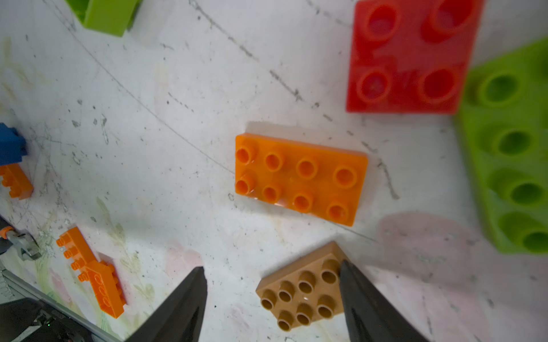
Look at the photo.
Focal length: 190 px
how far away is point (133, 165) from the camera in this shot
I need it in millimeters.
About 156mm from the camera.
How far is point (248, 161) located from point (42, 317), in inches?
About 23.3in.
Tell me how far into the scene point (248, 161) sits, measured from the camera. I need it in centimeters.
Looks like 9.5cm.
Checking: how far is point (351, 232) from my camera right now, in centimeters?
Approximately 10.0cm.
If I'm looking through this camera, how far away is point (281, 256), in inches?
About 4.8in.
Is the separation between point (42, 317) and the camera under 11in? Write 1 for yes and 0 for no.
0
